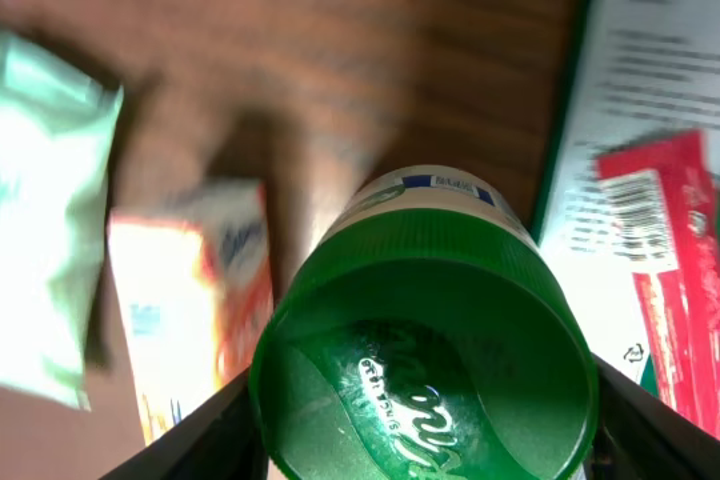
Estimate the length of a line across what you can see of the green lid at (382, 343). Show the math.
Real span ≈ 5.4 cm
Endpoints: (259, 343), (584, 343)
Span in pixels = 584 - 259 = 325 px
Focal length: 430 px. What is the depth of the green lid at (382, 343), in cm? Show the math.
Depth = focal length × real span / span in pixels = 430 × 5.4 / 325 = 7.1 cm
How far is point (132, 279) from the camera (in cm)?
11.0
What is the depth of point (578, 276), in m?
0.151
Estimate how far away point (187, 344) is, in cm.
11.5
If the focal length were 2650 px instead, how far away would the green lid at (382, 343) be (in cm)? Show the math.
Depth = focal length × real span / span in pixels = 2650 × 5.4 / 325 = 44.0 cm
